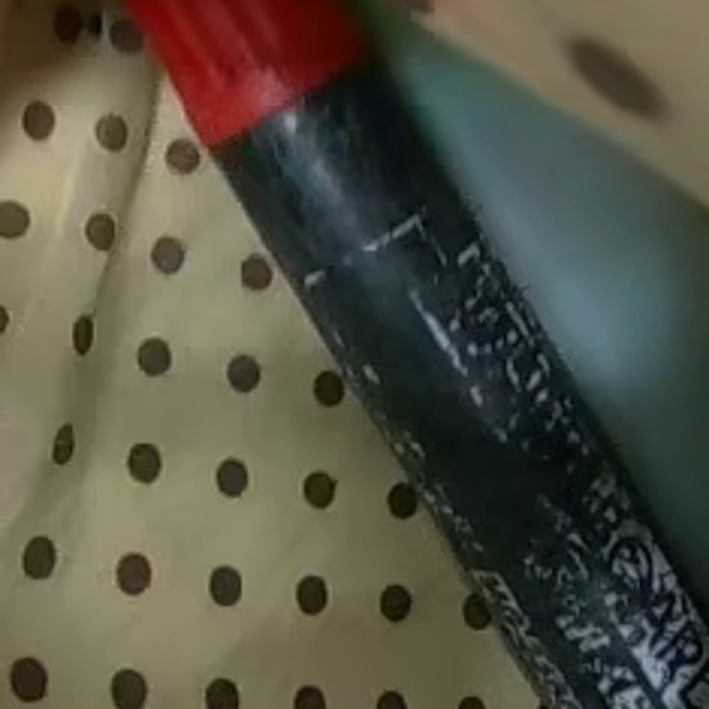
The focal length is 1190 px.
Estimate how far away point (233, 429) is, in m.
0.114
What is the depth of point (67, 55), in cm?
11.2
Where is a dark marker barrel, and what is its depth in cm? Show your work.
Position in the image: (445, 354)
Opposite edges: (356, 390), (518, 292)
Size in the image = sqrt((518 - 356)^2 + (390 - 292)^2) = 189 px
Physical size ≈ 1.7 cm
Depth = focal length * physical size / size in the image = 1190 * 1.7 / 189 = 10.7 cm
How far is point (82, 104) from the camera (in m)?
0.113
